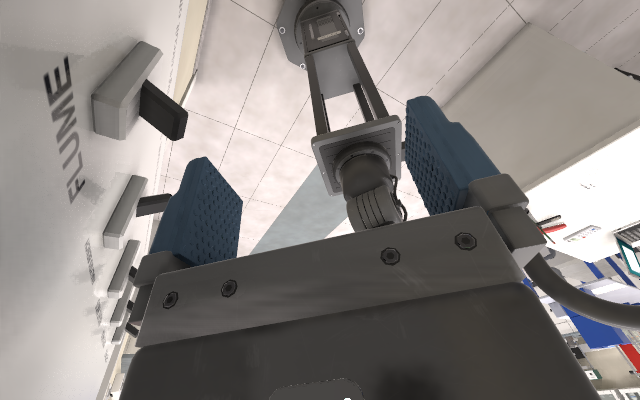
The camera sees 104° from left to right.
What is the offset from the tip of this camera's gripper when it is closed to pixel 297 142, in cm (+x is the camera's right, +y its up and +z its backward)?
(-14.2, 35.3, -151.4)

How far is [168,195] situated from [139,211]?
0.064ft

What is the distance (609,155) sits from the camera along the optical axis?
896 mm

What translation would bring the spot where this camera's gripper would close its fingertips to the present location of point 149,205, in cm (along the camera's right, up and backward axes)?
(-10.8, -2.5, -3.7)

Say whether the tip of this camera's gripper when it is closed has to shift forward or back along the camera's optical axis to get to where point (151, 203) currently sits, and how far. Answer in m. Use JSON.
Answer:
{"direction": "forward", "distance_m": 0.037}

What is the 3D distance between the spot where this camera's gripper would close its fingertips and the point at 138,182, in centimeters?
12.3

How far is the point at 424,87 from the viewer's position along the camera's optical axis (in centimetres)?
143.2

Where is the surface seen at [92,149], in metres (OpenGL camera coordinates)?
(-0.087, 0.019, -0.096)

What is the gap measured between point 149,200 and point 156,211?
0.012 m

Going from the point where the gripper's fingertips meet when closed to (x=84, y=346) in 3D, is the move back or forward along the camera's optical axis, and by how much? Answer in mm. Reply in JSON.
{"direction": "forward", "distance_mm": 50}

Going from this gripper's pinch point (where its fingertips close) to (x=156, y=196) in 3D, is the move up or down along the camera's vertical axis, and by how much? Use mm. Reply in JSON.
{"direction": "down", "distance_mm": 19}

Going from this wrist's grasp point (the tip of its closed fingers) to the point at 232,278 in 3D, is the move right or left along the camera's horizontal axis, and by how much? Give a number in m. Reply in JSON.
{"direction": "left", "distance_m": 0.020}

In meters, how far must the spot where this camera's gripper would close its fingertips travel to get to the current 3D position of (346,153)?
0.410

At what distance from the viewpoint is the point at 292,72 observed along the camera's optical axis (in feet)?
4.248

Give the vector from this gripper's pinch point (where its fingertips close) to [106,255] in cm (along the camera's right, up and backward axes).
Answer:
(-13.6, -5.8, -3.6)

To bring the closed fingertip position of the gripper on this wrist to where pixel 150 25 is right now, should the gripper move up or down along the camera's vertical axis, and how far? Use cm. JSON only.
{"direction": "up", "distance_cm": 6.1}

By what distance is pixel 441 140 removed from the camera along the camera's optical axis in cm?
9.0

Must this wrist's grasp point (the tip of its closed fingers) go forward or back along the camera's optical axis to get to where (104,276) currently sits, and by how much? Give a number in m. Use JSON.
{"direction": "forward", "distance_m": 0.048}

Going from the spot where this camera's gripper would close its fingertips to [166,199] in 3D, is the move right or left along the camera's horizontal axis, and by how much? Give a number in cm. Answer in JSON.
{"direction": "left", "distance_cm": 10.1}

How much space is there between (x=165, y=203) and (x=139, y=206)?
0.015 m
